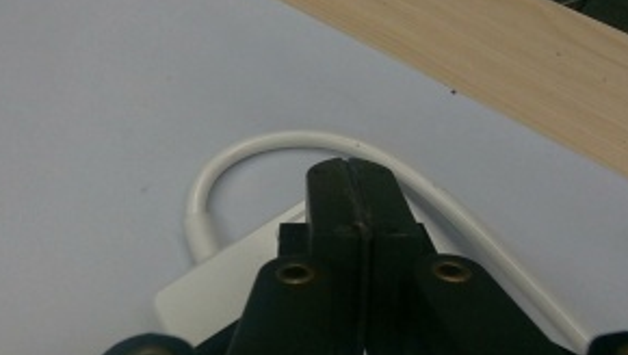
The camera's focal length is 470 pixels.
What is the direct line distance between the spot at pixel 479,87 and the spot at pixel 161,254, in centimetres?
16.4 cm
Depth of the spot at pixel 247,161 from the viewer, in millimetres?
185 mm
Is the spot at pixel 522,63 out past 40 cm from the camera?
no
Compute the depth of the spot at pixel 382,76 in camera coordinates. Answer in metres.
0.206 m
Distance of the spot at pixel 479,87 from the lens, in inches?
9.0 in
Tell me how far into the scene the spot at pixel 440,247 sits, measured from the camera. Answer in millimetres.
172 mm
